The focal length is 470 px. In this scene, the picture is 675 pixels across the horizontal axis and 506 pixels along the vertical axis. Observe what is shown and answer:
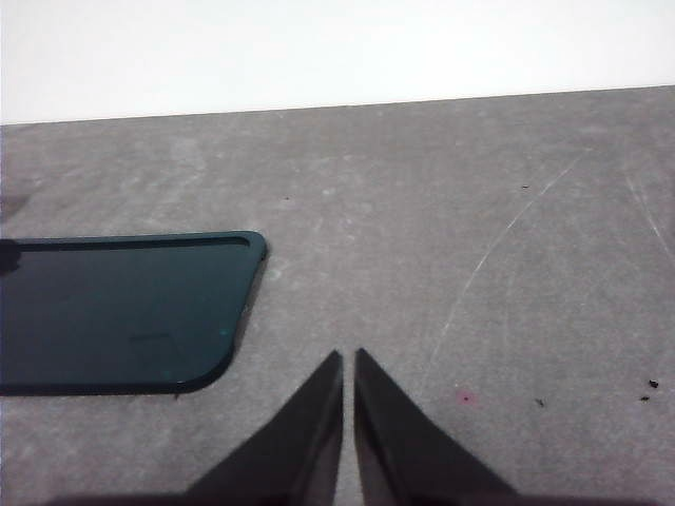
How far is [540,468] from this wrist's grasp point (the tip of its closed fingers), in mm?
144

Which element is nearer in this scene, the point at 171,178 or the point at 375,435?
the point at 375,435

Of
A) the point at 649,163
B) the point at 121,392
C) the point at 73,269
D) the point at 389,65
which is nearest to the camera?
the point at 121,392

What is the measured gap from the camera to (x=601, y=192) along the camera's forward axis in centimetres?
42.2

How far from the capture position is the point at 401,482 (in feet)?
0.23

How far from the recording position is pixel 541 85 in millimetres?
646

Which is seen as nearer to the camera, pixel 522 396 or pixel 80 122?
pixel 522 396

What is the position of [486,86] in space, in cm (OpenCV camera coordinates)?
(19.2, -22.5, 65.0)

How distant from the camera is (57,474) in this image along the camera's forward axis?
230 mm

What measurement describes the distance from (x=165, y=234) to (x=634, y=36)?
616 mm

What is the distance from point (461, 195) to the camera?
1.434 feet

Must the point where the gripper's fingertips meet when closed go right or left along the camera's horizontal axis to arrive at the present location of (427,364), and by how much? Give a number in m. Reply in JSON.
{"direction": "right", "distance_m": 0.046}

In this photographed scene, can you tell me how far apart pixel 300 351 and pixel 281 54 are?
1.587ft

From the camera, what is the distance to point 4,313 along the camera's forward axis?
1.101 ft

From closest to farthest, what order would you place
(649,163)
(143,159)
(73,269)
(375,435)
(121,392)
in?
(375,435), (121,392), (73,269), (649,163), (143,159)

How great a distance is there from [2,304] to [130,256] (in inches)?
3.60

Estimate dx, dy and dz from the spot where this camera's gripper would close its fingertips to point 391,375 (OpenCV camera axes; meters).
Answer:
(0.025, 0.040, 0.142)

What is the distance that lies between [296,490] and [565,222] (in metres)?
0.37

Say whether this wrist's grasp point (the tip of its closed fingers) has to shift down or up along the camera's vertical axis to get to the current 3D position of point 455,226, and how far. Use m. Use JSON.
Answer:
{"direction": "up", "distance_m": 0.051}

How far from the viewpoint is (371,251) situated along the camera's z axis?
1.221 ft

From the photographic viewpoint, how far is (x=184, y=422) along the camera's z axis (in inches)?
9.87

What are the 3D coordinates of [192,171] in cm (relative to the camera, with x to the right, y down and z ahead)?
(-17.0, -8.9, 52.8)

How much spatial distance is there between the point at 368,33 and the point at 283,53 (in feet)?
0.38

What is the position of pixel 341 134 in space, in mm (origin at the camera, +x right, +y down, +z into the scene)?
(-6, -146, 592)

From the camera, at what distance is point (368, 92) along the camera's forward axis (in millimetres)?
662

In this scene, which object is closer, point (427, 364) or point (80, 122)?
point (427, 364)

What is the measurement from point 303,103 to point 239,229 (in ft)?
1.06
